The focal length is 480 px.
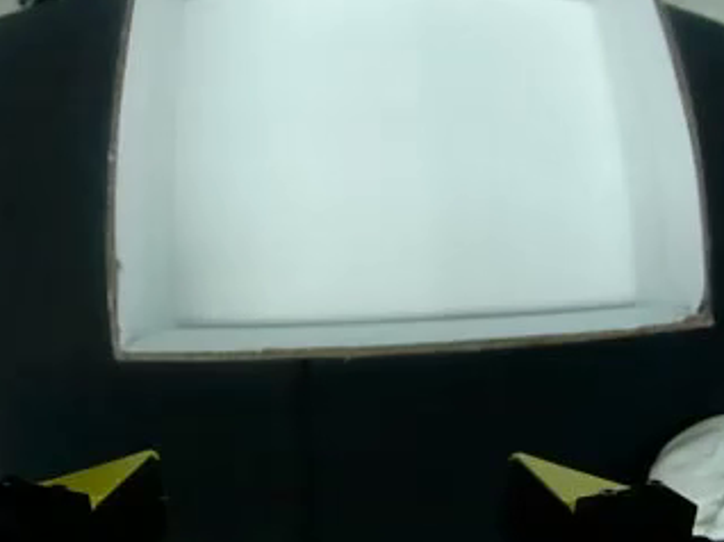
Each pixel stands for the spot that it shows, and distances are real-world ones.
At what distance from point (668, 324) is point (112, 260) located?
0.334 meters

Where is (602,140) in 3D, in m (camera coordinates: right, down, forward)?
(0.204, -0.111, 0.362)

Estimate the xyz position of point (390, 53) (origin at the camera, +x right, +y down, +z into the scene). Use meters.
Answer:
(0.024, -0.173, 0.355)

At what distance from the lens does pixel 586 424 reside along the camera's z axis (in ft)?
1.168

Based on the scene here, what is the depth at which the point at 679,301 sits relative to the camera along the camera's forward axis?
29.3cm

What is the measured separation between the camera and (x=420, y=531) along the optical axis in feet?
1.140

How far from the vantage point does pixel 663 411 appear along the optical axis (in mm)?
360

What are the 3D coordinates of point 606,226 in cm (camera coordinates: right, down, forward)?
(20.2, -3.7, 36.0)

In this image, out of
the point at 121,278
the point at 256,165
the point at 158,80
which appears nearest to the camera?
the point at 121,278

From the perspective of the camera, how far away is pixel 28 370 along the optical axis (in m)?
0.335

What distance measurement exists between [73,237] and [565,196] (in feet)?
1.308

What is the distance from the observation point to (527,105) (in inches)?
14.16

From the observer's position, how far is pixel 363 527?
346 millimetres

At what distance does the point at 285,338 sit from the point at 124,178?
13.5 cm

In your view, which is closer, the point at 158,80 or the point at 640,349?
the point at 158,80

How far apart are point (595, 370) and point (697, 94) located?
296mm

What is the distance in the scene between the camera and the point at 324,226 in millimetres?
349

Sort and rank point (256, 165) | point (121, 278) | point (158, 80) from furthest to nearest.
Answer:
point (256, 165), point (158, 80), point (121, 278)

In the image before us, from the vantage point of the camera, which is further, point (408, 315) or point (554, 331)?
point (408, 315)

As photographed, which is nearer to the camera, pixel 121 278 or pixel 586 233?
pixel 121 278

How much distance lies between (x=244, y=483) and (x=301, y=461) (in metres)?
0.050

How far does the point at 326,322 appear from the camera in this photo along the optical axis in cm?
34.7

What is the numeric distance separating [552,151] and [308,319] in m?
0.234
